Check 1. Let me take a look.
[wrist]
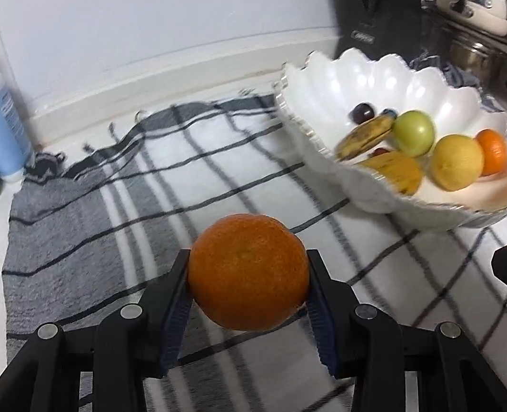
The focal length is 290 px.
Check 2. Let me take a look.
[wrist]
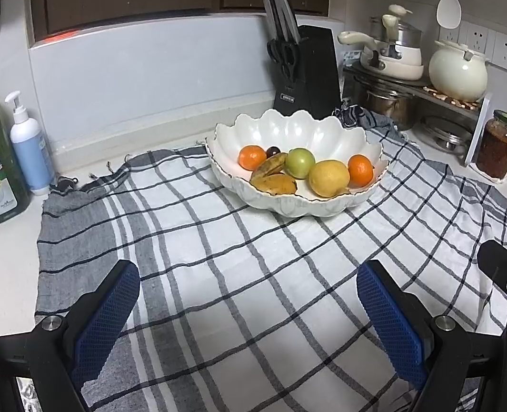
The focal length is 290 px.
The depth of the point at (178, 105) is 22.6 inches.
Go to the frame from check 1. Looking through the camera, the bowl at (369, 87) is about 13.4 inches away.
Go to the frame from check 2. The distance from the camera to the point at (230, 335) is 10.6 inches.
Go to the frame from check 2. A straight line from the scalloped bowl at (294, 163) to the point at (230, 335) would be 11.0 inches long.
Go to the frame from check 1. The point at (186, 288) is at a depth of 3.8 inches.
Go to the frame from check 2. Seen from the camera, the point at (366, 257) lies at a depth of 13.8 inches.
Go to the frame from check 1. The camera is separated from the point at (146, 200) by 10.0 inches.
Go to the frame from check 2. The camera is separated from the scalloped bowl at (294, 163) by 17.8 inches.
